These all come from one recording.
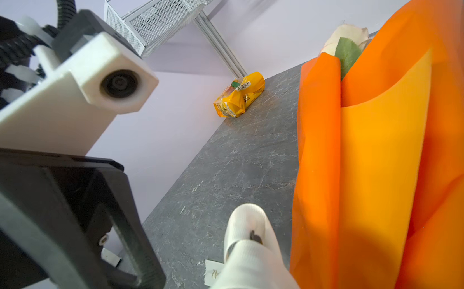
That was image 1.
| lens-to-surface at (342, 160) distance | 6 inches |
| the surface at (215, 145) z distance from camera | 22 inches |
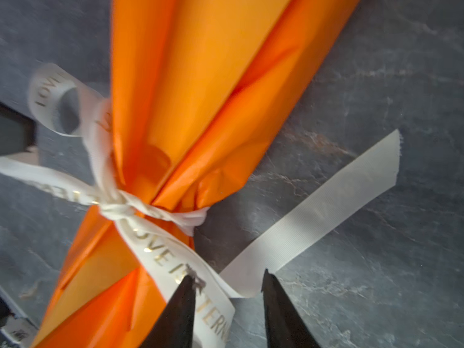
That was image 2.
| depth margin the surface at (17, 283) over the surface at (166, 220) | 5 inches |
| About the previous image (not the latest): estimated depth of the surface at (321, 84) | 8 inches |
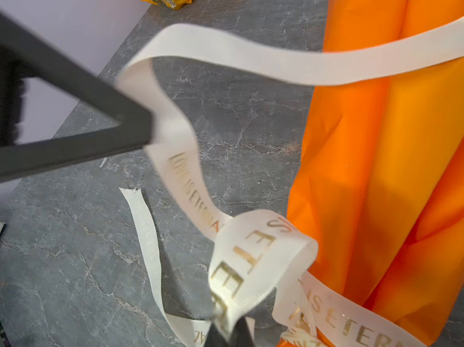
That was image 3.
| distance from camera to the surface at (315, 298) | 6 inches |
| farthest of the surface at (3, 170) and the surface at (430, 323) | The surface at (430, 323) |
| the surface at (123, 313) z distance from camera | 11 inches |
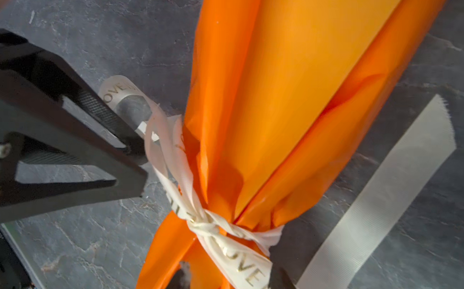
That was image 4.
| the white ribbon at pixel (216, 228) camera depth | 5 inches |
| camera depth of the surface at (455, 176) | 6 inches |
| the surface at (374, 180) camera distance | 6 inches |
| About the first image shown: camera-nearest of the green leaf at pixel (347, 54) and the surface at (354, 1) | The green leaf at pixel (347, 54) |
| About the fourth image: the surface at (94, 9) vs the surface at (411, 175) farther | The surface at (94, 9) |
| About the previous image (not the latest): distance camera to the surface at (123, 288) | 11 inches |
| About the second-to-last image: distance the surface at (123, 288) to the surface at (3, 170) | 9 inches |
